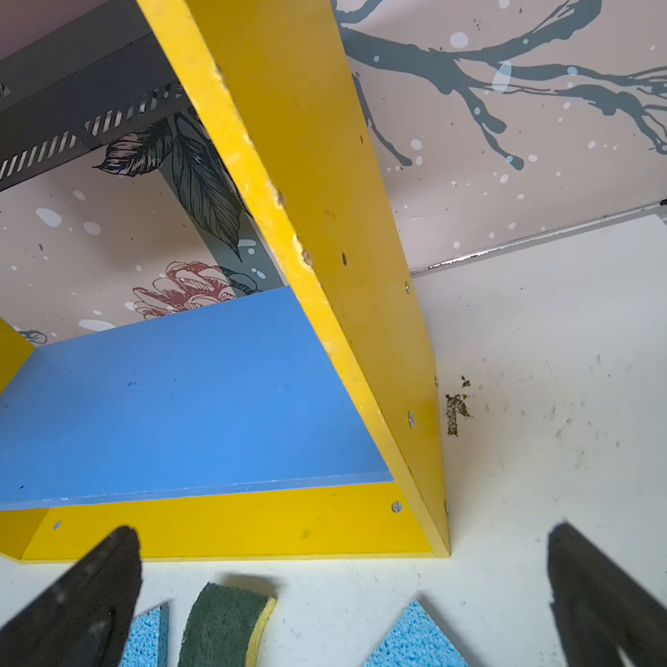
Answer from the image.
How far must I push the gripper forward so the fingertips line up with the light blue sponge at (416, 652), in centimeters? Approx. 10.0 centimeters
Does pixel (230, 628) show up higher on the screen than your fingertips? No
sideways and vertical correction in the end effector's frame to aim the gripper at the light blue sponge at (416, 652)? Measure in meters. 0.051 meters to the right, 0.248 meters down
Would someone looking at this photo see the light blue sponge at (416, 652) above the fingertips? No
